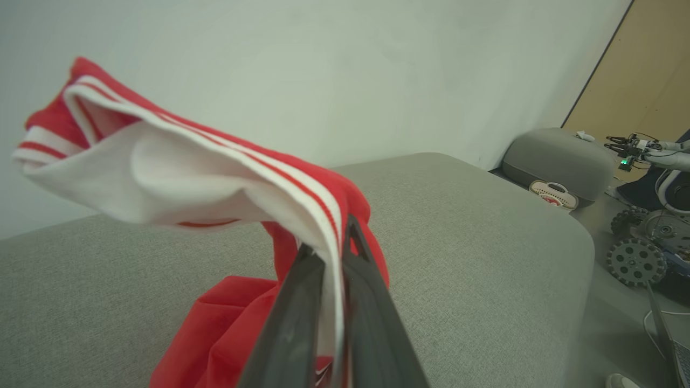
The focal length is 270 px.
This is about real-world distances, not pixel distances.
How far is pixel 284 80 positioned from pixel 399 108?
26.9 cm

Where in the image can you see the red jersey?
[162, 178]

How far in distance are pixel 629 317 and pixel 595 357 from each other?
378mm

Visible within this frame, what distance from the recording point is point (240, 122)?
15.48 inches

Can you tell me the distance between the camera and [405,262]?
326mm

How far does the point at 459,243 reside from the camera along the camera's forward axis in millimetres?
382

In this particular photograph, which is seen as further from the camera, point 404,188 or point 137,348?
point 404,188

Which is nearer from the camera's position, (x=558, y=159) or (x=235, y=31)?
(x=235, y=31)

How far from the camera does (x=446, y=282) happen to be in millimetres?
316

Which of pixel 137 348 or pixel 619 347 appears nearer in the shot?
pixel 137 348

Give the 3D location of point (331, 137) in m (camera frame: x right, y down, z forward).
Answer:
(-0.024, -0.151, 0.502)

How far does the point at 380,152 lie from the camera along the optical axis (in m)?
0.603

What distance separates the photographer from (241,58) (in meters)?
0.347

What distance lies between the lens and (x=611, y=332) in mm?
846

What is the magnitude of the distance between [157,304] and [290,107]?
33.3cm

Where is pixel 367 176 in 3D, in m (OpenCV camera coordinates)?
(0.044, -0.077, 0.500)

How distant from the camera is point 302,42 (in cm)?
37.7

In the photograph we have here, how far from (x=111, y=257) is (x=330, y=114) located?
376 millimetres
